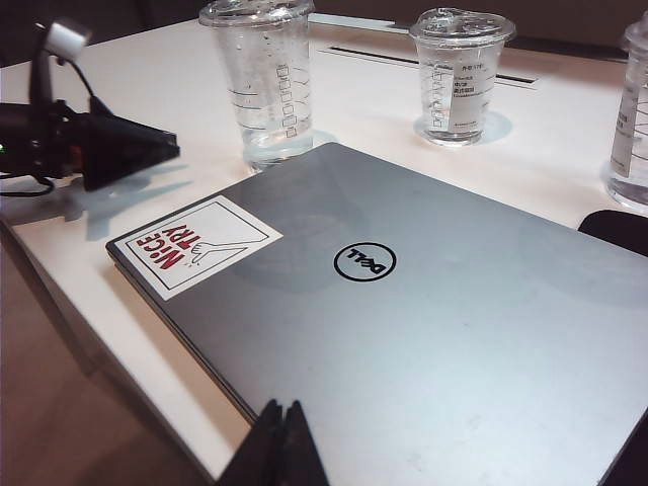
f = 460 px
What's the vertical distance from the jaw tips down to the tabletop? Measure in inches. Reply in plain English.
To bring its tips level with the tabletop, the hand must descend 4.8 in.
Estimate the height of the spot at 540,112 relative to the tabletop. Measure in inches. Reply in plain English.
Relative to the tabletop, the height of the spot at 540,112 is 0.0 in.
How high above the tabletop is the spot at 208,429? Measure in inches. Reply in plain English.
Relative to the tabletop, the height of the spot at 208,429 is 0.0 in.
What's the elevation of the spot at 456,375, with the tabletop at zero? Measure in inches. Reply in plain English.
Measured up from the tabletop, the spot at 456,375 is at 0.9 in.
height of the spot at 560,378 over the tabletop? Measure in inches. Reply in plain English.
Measured up from the tabletop, the spot at 560,378 is at 0.9 in.
